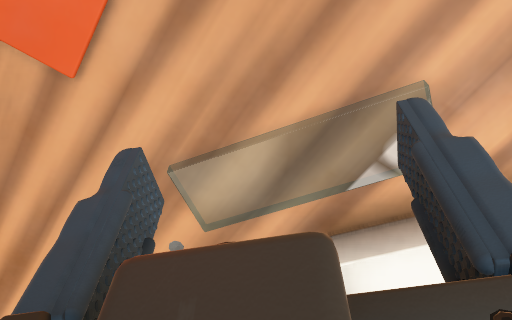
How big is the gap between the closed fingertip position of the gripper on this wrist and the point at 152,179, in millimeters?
48

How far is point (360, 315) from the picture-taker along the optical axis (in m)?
0.068

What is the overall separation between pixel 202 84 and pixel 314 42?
0.215 ft

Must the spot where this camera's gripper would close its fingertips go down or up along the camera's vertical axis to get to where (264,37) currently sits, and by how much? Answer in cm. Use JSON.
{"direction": "up", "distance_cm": 6.2}

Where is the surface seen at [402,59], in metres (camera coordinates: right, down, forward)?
(0.079, -0.054, 0.221)

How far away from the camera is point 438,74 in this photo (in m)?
0.225

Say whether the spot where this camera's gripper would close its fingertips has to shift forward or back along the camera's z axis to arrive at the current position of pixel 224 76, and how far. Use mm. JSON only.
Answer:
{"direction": "forward", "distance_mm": 69}

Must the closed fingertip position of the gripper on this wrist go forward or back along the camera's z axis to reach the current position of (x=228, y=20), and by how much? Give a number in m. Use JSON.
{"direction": "forward", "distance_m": 0.052}

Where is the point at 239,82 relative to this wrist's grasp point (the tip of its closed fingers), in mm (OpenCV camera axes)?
(-15, -41, 71)

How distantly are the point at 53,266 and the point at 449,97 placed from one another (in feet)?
0.704

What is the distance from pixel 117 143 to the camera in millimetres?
253

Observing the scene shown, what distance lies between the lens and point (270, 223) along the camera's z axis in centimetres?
28.8

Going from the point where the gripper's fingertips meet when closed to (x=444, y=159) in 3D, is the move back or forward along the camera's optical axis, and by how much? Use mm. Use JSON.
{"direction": "back", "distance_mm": 46}

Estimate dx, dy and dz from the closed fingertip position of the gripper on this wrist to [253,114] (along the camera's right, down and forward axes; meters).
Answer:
(-0.007, -0.025, 0.082)

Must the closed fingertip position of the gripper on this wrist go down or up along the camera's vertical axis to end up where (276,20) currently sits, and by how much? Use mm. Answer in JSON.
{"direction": "up", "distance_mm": 70}

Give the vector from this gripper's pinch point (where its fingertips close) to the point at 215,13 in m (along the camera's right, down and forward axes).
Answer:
(-0.026, -0.073, 0.050)

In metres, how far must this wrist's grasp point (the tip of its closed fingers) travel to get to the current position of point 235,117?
0.088

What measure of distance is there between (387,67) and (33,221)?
0.839ft

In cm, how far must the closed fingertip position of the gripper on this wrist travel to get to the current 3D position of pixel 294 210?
12.9

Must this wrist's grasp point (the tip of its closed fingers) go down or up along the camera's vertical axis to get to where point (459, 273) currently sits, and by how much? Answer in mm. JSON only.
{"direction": "down", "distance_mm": 31}
